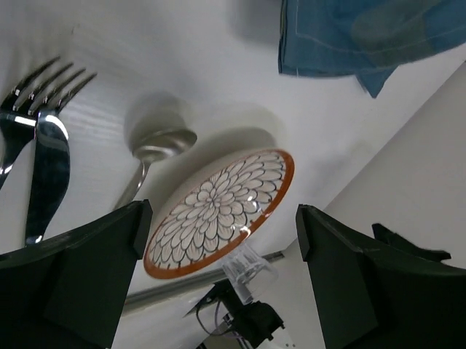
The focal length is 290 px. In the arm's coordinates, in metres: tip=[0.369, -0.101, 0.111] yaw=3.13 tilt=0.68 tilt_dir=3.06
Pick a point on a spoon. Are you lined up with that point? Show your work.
Spoon: pixel (164, 145)
Spot straight below the gripper: (134, 111)
Error right in the picture ≈ 0.008 m
Error up in the picture ≈ -0.028 m
Picture right, in the arm's axes = (cos(yaw), sin(yaw)) = (cos(3.13), sin(3.13)) = (-1.000, 0.012)
Picture up, in the arm's axes = (-sin(yaw), cos(yaw)) = (-0.012, -1.000)
Move = error right · picture right + error up · picture up = 0.008 · (-1.000, 0.012) + (-0.028) · (-0.012, -1.000) = (-0.008, 0.028) m
Goal = tip + move = (0.369, -0.101) + (-0.008, 0.028) = (0.361, -0.073) m
Length of the move = √((-0.008)² + 0.028²) = 0.029 m
Lined up (within 0.02 m)? 0.029 ≥ 0.02, so no
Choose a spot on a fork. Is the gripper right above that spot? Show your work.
Fork: pixel (18, 119)
Spot straight below the gripper: (134, 111)
Error right in the picture ≈ -0.061 m
Error up in the picture ≈ 0.027 m, ignoring height (the point only appears below the landing spot because of the viewpoint)
Picture right, in the arm's axes = (cos(yaw), sin(yaw)) = (cos(3.13), sin(3.13)) = (-1.000, 0.012)
Picture up, in the arm's axes = (-sin(yaw), cos(yaw)) = (-0.012, -1.000)
Move = error right · picture right + error up · picture up = -0.061 · (-1.000, 0.012) + 0.027 · (-0.012, -1.000) = (0.061, -0.028) m
Goal = tip + move = (0.369, -0.101) + (0.061, -0.028) = (0.430, -0.129) m
Length of the move = √(0.061² + (-0.028)²) = 0.067 m
Lined up (within 0.02 m)? 0.067 ≥ 0.02, so no
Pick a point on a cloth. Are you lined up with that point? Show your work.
Cloth: pixel (332, 38)
Spot straight below the gripper: (134, 111)
Error right in the picture ≈ 0.162 m
Error up in the picture ≈ 0.013 m
Picture right, in the arm's axes = (cos(yaw), sin(yaw)) = (cos(3.13), sin(3.13)) = (-1.000, 0.012)
Picture up, in the arm's axes = (-sin(yaw), cos(yaw)) = (-0.012, -1.000)
Move = error right · picture right + error up · picture up = 0.162 · (-1.000, 0.012) + 0.013 · (-0.012, -1.000) = (-0.162, -0.011) m
Goal = tip + move = (0.369, -0.101) + (-0.162, -0.011) = (0.207, -0.112) m
Length of the move = √((-0.162)² + (-0.011)²) = 0.162 m
Lined up (within 0.02 m)? 0.162 ≥ 0.02, so no
